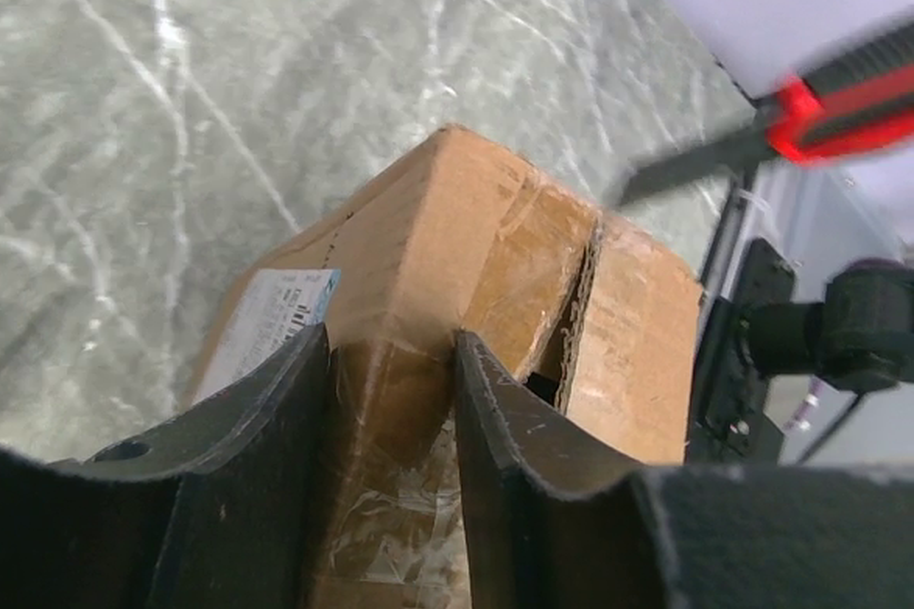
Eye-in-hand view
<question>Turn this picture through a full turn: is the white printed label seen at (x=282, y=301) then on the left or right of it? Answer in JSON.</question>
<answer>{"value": "left"}</answer>
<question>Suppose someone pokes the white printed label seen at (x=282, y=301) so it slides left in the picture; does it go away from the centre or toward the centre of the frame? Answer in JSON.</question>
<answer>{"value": "away from the centre"}</answer>
